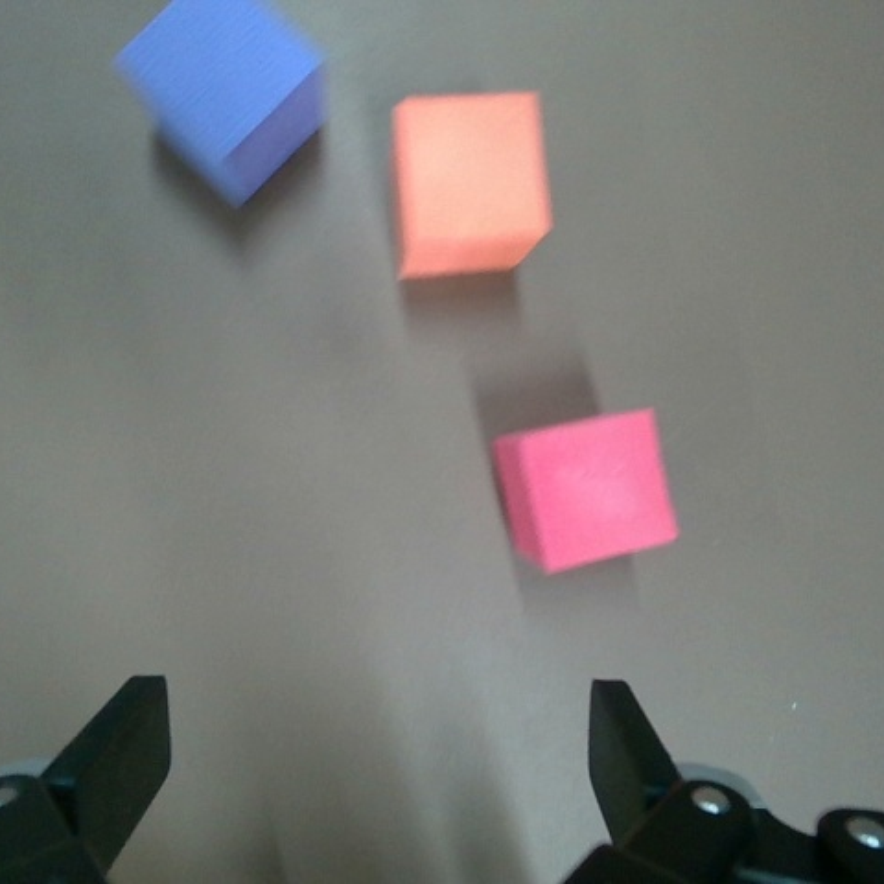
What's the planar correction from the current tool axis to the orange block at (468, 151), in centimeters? Move 2.9 centimeters to the right and 17.7 centimeters up.
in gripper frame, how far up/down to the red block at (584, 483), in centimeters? In gripper coordinates, the vertical correction needed to align with the red block at (584, 483) is 3.4 centimeters up.
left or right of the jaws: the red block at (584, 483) Should be right.
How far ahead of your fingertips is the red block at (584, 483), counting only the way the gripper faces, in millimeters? 153 millimeters or so.
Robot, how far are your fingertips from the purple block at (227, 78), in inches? approx 10.4 inches
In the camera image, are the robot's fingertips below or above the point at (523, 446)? In the camera image, the robot's fingertips are below the point at (523, 446).
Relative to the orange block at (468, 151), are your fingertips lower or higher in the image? The fingertips are lower in the image.
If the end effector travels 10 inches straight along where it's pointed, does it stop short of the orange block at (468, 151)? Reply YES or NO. NO
